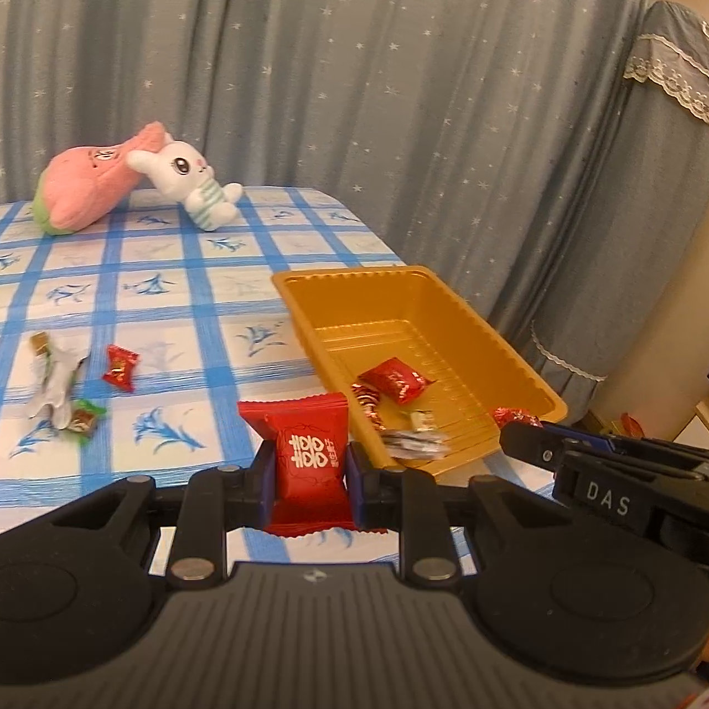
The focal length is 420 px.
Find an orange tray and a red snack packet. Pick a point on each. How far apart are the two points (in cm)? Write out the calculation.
Orange tray: at (353, 318), depth: about 49.0 cm
Red snack packet: at (394, 378), depth: about 39.1 cm
Offset across the image: about 7.1 cm
Depth offset = 49.0 - 39.1 = 9.9 cm
Total distance = sqrt(offset across the image^2 + depth offset^2) = sqrt(7.1^2 + 9.9^2) = 12.2 cm
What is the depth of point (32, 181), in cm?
65.6
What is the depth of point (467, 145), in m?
0.996
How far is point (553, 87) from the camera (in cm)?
84.0
